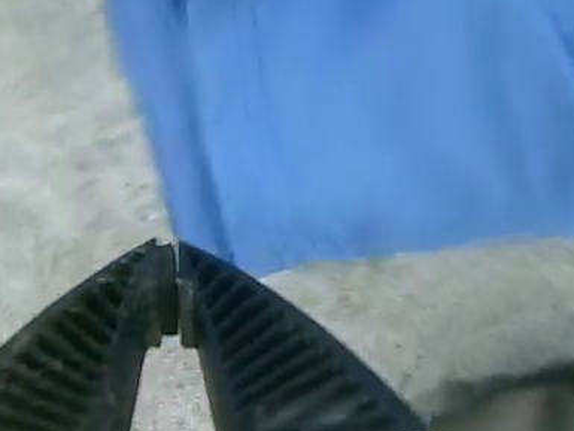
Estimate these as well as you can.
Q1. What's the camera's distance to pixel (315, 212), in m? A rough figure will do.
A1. Close to 0.19 meters.

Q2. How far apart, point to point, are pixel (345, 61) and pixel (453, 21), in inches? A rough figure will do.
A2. About 1 inch apart.

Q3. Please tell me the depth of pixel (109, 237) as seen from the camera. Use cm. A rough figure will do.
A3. Roughly 18 centimeters from the viewpoint.

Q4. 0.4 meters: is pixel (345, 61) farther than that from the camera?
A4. No.

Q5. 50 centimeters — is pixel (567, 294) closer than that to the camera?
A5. Yes.

